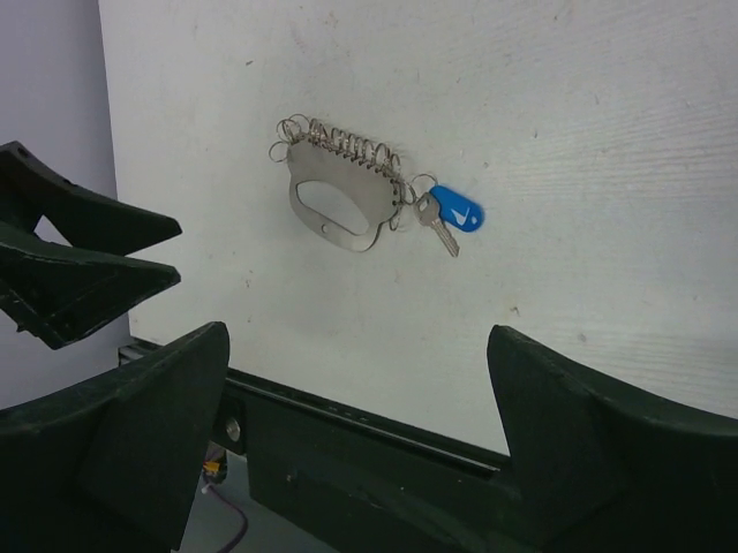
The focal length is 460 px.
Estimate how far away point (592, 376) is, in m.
0.097
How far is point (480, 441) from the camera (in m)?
0.338
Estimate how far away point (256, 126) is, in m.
0.480
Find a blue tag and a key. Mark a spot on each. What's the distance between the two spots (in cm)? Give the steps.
Blue tag: pixel (459, 212), depth: about 32.8 cm
Key: pixel (427, 206), depth: about 34.4 cm
Difference across the image: about 2.2 cm
Depth difference = 34.4 - 32.8 = 1.6 cm
Total distance = sqrt(difference across the image^2 + depth difference^2) = sqrt(2.2^2 + 1.6^2) = 2.7 cm
